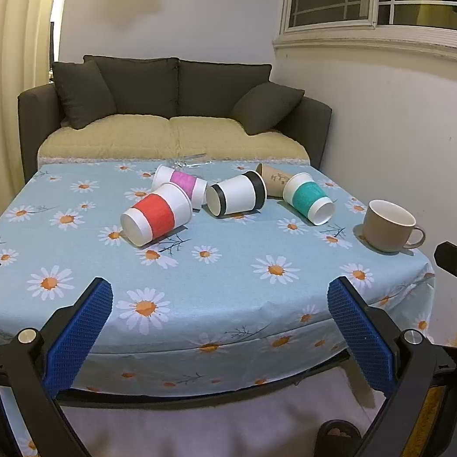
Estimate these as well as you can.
[request] Numbering the items starting from the image's right edge, which gets number 1, the teal-sleeved cup or the ceramic mug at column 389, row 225?
A: the teal-sleeved cup B: the ceramic mug
[reply] B
[request] Which direction of camera yaw, left or right, would take the ceramic mug farther from the middle of the image?
A: left B: right
[reply] A
